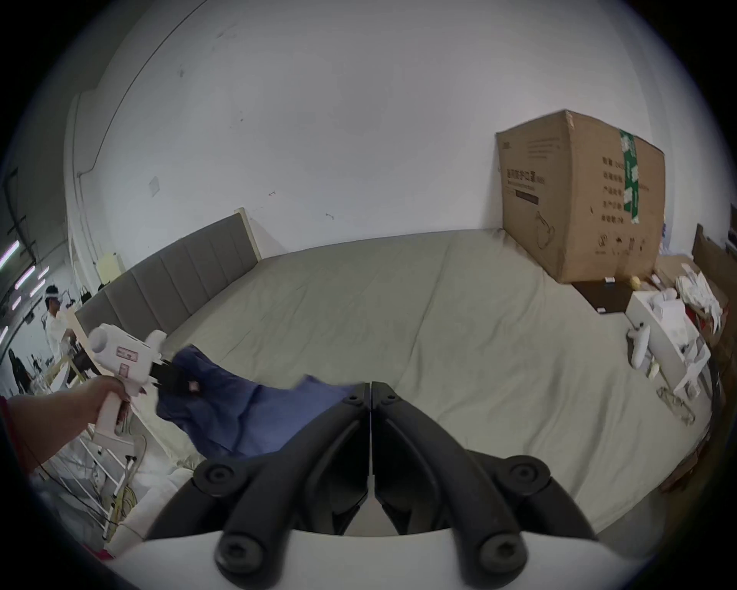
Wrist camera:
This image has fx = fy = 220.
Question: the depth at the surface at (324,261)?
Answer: 98.6 cm.

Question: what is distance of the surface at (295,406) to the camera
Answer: 34.0 cm.

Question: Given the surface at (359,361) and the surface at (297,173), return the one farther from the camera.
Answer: The surface at (297,173).

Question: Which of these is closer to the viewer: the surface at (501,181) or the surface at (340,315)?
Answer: The surface at (340,315).

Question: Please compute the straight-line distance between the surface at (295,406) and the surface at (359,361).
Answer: 15.1 cm.

